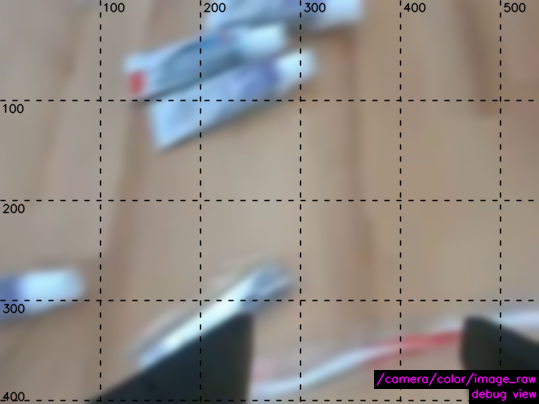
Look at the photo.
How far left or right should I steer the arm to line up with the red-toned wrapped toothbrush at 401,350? 0.026 m to the right.
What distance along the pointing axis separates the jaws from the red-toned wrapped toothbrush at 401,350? Roughly 0.098 m.
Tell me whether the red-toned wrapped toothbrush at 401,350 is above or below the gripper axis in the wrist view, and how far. 0.067 m down.
